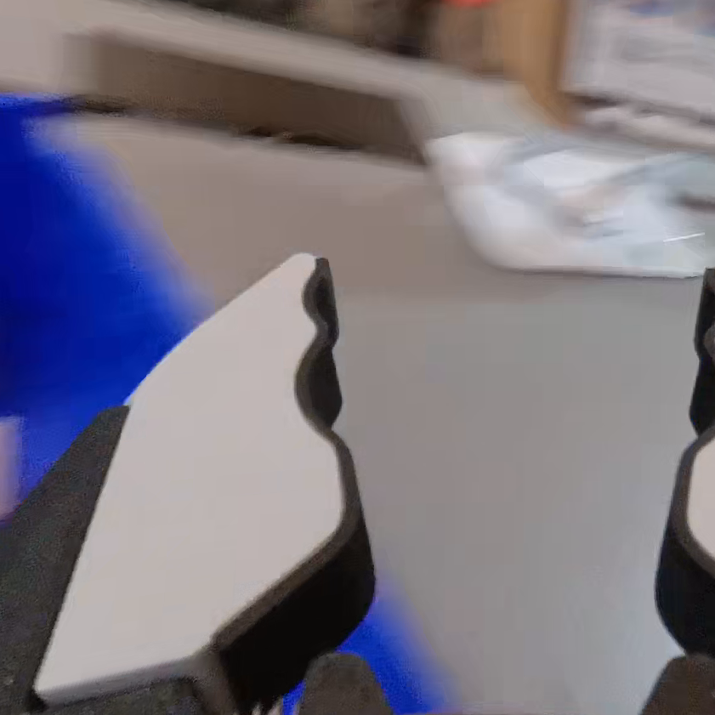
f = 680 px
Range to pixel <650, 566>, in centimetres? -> 34.1 centimetres
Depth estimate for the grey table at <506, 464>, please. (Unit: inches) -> 14.4 inches
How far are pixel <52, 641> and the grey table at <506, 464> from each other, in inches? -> 12.4 inches
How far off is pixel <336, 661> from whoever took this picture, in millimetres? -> 64 millimetres
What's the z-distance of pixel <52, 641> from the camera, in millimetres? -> 73 millimetres
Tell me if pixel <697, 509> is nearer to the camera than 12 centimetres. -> yep
